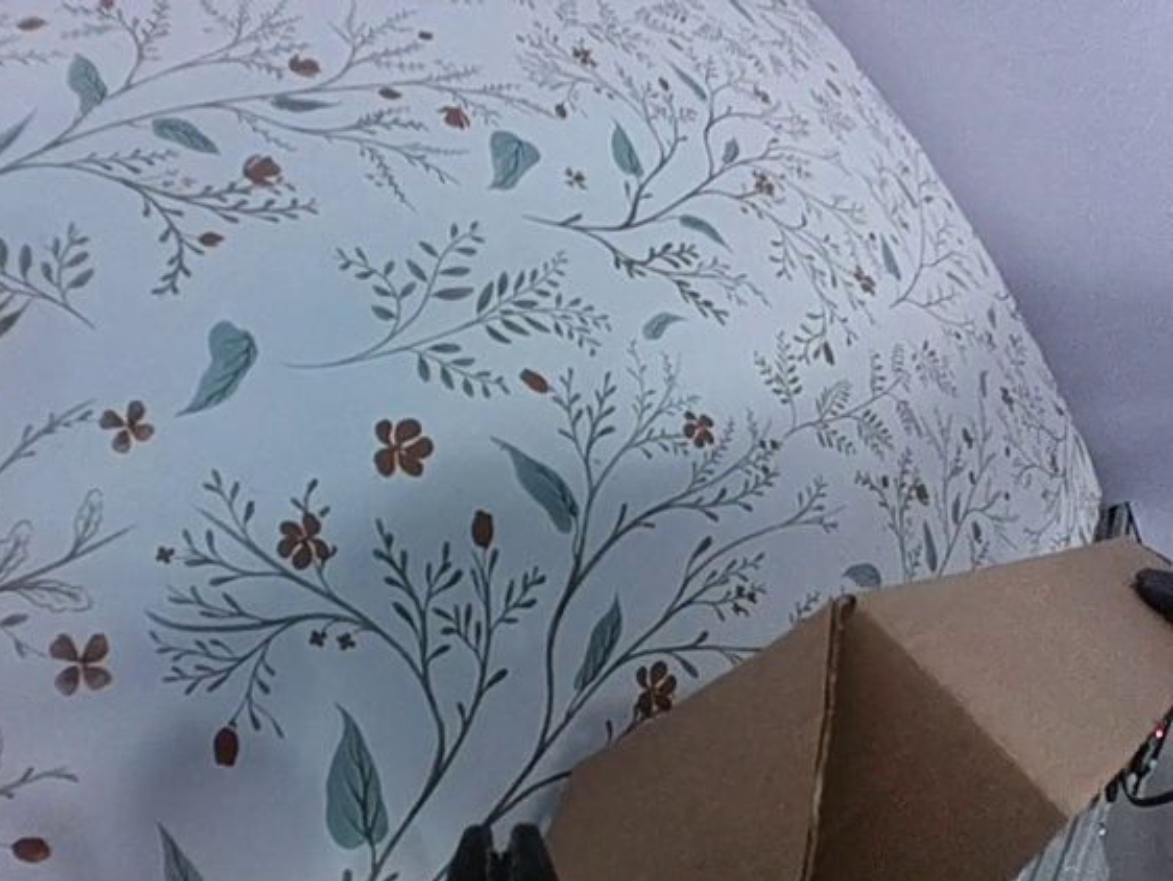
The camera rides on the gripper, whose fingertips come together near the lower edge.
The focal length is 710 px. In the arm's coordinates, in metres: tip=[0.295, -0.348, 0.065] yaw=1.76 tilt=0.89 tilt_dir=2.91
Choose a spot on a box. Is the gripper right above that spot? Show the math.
Box: at (812, 834)
Spot straight below the gripper: (370, 815)
Offset right in the picture ≈ 0.032 m
Offset up in the picture ≈ 0.002 m
Picture right, in the arm's axes = (cos(yaw), sin(yaw)) = (cos(1.76), sin(1.76)) = (-0.188, 0.982)
Picture up, in the arm's axes = (-sin(yaw), cos(yaw)) = (-0.982, -0.188)
Move = offset right · picture right + offset up · picture up = 0.032 · (-0.188, 0.982) + 0.002 · (-0.982, -0.188) = (-0.008, 0.031) m
Target = tip + move = (0.295, -0.348) + (-0.008, 0.031) = (0.287, -0.317) m
Distance to move = √((-0.008)² + 0.031²) = 0.032 m
Lined up (within 0.02 m)? 0.032 ≥ 0.02, so no
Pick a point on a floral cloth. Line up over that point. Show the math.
Floral cloth: at (364, 395)
Spot straight below the gripper: (370, 815)
Offset right in the picture ≈ -0.007 m
Offset up in the picture ≈ 0.102 m
Picture right, in the arm's axes = (cos(yaw), sin(yaw)) = (cos(1.76), sin(1.76)) = (-0.188, 0.982)
Picture up, in the arm's axes = (-sin(yaw), cos(yaw)) = (-0.982, -0.188)
Move = offset right · picture right + offset up · picture up = -0.007 · (-0.188, 0.982) + 0.102 · (-0.982, -0.188) = (-0.099, -0.026) m
Target = tip + move = (0.295, -0.348) + (-0.099, -0.026) = (0.196, -0.374) m
Distance to move = √((-0.099)² + (-0.026)²) = 0.102 m
Already lined up (within 0.02 m)? 0.102 ≥ 0.02, so no
